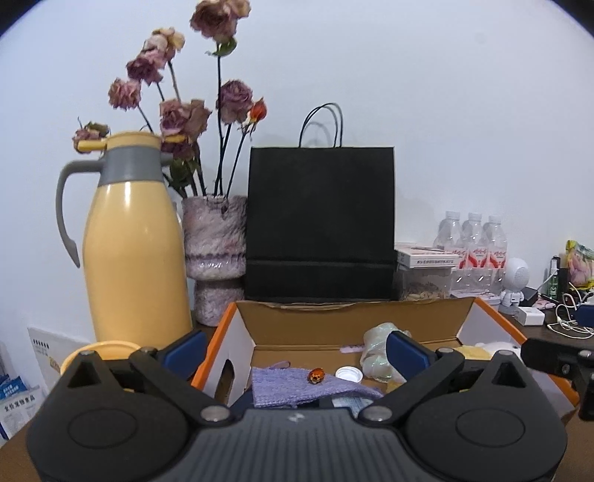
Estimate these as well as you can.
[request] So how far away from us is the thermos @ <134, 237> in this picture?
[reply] 26.0 centimeters
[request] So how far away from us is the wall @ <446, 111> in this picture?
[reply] 50.7 centimeters
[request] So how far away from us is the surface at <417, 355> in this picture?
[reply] 10.5 centimeters
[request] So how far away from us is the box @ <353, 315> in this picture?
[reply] 33.3 centimeters
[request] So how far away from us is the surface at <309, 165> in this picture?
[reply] 44.4 centimeters
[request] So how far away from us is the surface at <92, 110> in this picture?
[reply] 49.8 centimeters
